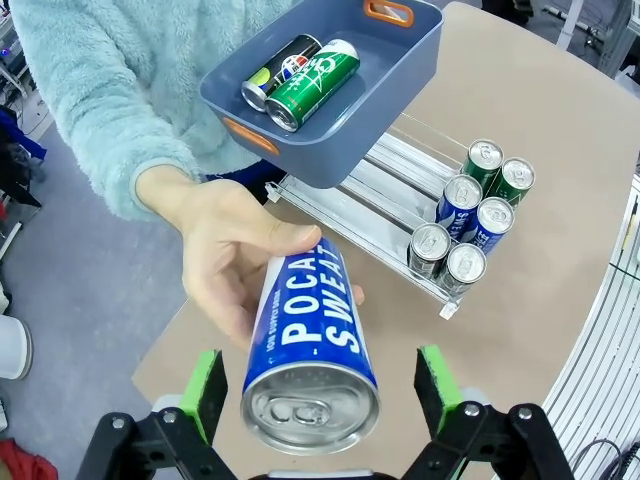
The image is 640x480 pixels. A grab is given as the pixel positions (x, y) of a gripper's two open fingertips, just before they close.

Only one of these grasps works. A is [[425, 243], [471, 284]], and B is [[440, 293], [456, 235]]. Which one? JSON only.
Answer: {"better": "B", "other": "finger_hits_object"}

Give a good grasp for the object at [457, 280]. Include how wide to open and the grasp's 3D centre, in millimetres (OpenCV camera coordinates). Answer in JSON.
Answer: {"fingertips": [[402, 266], [451, 230]], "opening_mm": 87, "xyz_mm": [145, 6, 478]}

